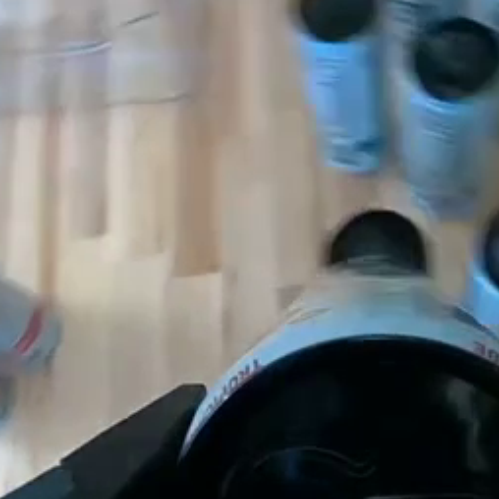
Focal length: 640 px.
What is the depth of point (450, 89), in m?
0.339
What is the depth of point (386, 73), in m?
0.400
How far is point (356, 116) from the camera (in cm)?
42.3
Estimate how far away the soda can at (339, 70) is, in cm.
38.4
